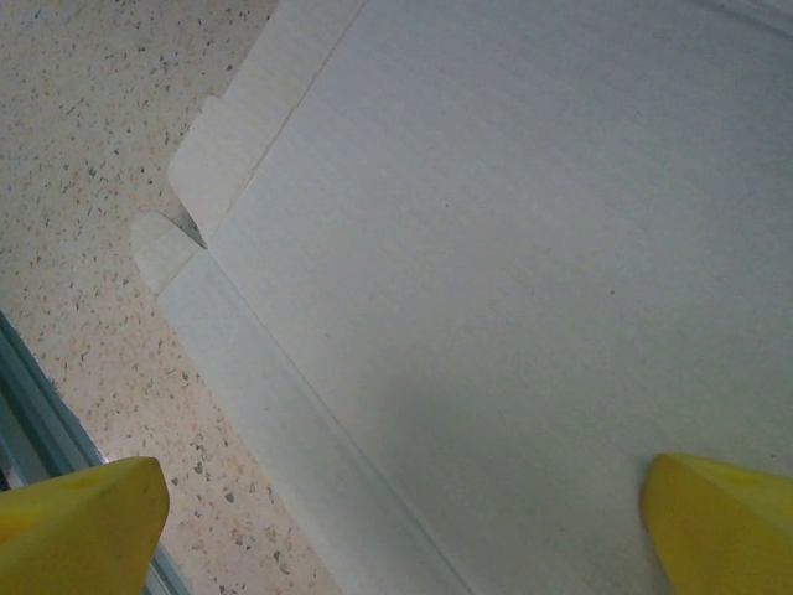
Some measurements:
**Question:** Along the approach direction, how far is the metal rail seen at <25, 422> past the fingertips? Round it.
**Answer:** 11 centimetres

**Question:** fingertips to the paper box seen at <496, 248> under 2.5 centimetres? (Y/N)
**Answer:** N

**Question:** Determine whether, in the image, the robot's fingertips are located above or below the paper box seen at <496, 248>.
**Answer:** below

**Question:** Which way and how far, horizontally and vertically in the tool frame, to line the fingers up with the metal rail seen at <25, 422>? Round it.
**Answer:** 18 centimetres to the left, 8 centimetres down

